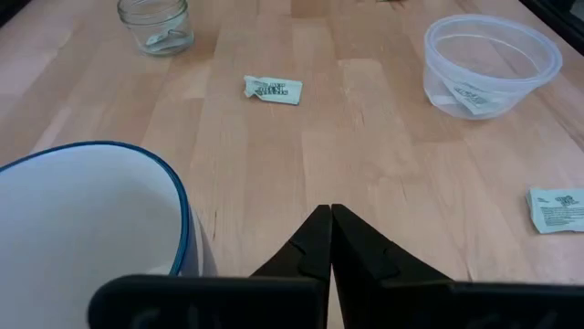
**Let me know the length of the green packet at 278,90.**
approx. 5.6 cm

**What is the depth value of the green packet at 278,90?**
approx. 29.5 cm

